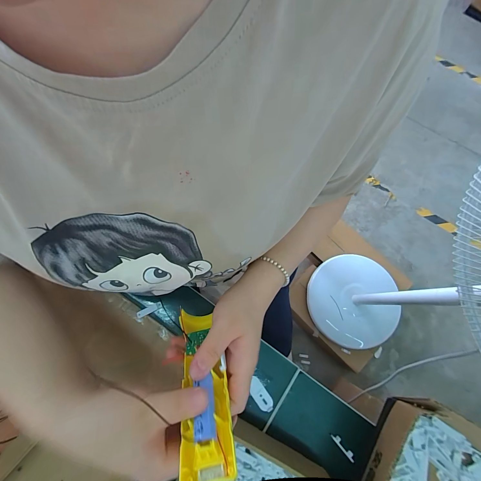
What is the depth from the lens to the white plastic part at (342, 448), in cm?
32.8
